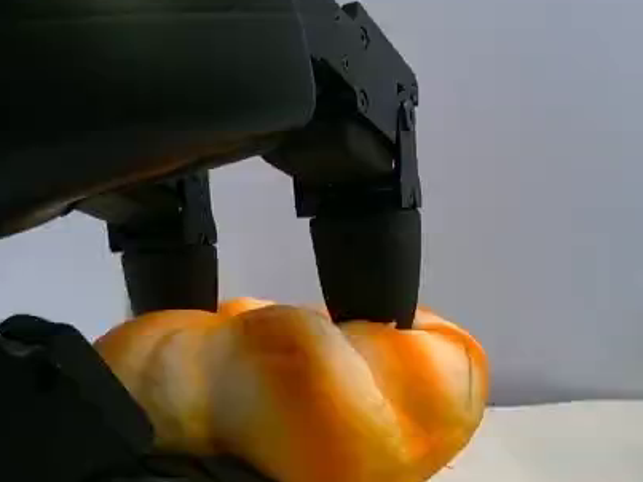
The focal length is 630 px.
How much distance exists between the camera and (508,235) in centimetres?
41.4

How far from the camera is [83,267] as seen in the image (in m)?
0.450

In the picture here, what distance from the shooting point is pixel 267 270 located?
435mm

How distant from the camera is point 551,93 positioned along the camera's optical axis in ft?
1.299

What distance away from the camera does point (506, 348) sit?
42.8 centimetres

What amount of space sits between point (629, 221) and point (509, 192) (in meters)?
0.080

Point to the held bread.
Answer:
(316, 398)

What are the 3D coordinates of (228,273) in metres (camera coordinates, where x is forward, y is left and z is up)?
(0.440, 0.065, -0.023)

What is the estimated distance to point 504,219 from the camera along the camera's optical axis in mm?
412

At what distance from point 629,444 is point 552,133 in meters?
0.195

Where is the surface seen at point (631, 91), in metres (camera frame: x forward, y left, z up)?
(0.391, -0.190, 0.092)

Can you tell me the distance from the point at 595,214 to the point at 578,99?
2.91 inches

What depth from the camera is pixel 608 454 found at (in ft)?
1.136

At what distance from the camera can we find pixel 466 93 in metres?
0.400

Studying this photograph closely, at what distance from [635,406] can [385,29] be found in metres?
0.294
